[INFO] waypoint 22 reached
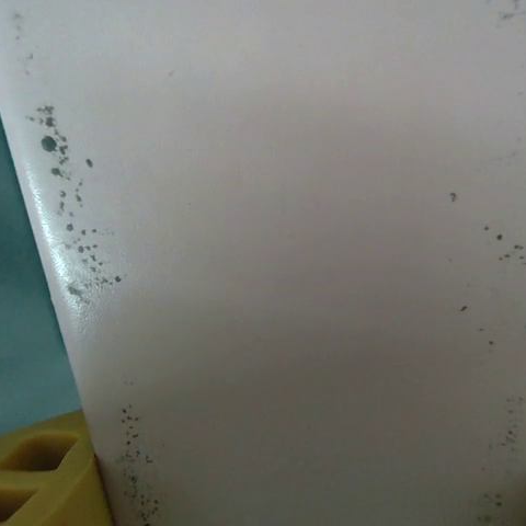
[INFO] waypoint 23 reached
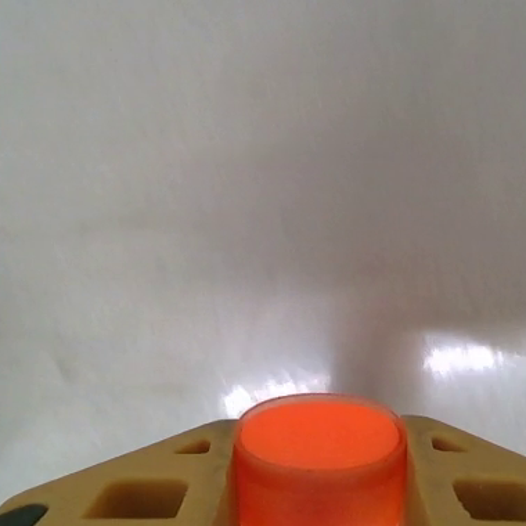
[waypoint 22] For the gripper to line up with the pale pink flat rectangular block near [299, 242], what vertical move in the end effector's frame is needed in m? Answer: Seen from the wrist camera, the pale pink flat rectangular block near [299, 242] sits off the gripper axis vertically, at 0.048 m up.
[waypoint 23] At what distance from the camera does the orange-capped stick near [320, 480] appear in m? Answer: The distance between the lens and the orange-capped stick near [320, 480] is 0.073 m.
